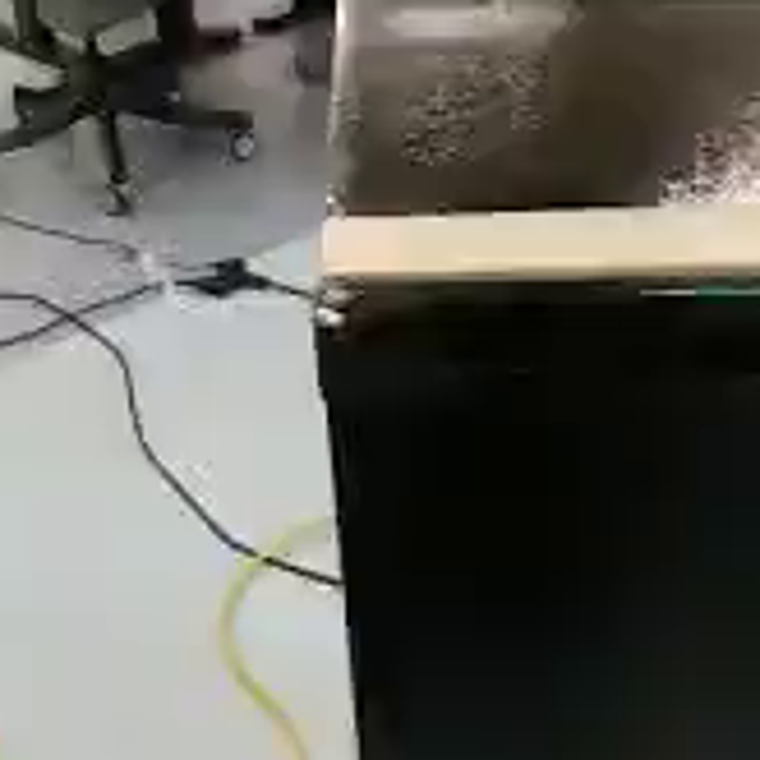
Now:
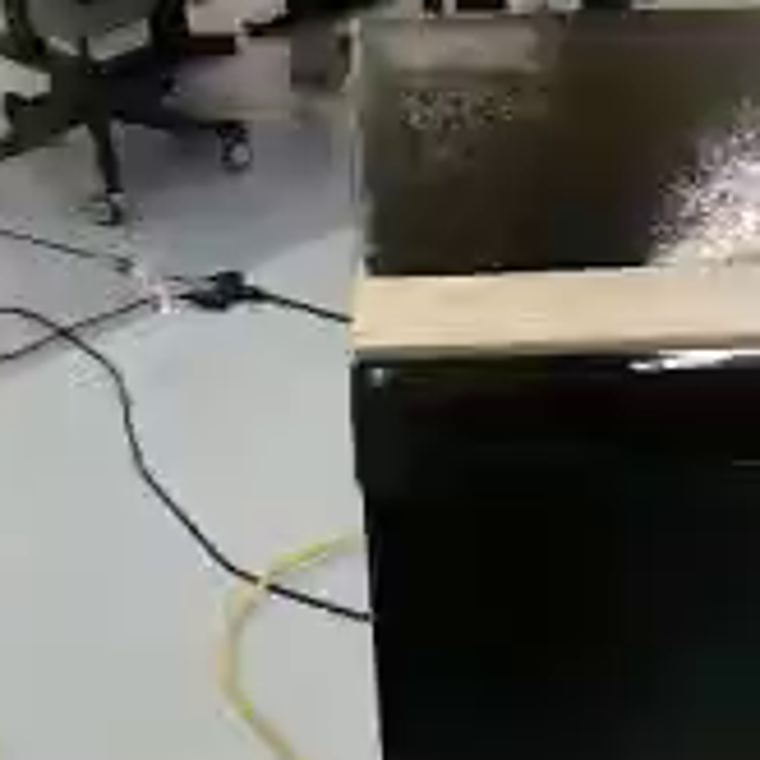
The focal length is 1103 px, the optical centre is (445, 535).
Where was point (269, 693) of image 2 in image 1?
[265, 661]
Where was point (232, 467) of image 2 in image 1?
[232, 446]
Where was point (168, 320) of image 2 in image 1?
[171, 305]
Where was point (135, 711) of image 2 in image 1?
[135, 675]
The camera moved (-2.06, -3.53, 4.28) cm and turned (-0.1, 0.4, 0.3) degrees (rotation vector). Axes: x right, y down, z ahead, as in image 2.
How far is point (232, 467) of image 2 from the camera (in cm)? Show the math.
In image 1: (232, 446)
Lens distortion: small
Corrected for the turn = (232, 446) rotated by (0.1, -0.4, -0.3) degrees = (224, 445)
Parallax in y = 445 − 467 = -22 px
Pixels from centre = 445 − 535 = -90 px
Depth = (focal length × move down − pixels from centre × move ahead) / parallax = (1103 × (-3.53) − (-90) × 4.28) / (-22) = (-3893.59 − (-385.2)) / (-22) = -3508.39 / (-22) = 159.5 cm
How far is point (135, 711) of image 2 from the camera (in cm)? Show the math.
In image 1: (135, 675)
Lens distortion: small
Corrected for the turn = (135, 675) rotated by (0.1, -0.4, -0.3) degrees = (127, 675)
Parallax in y = 675 − 711 = -36 px
Pixels from centre = 675 − 535 = 140 px
Depth = (focal length × move down − pixels from centre × move ahead) / parallax = (1103 × (-3.53) − 140 × 4.28) / (-36) = (-3893.59 − 599.2) / (-36) = -4492.79 / (-36) = 124.8 cm
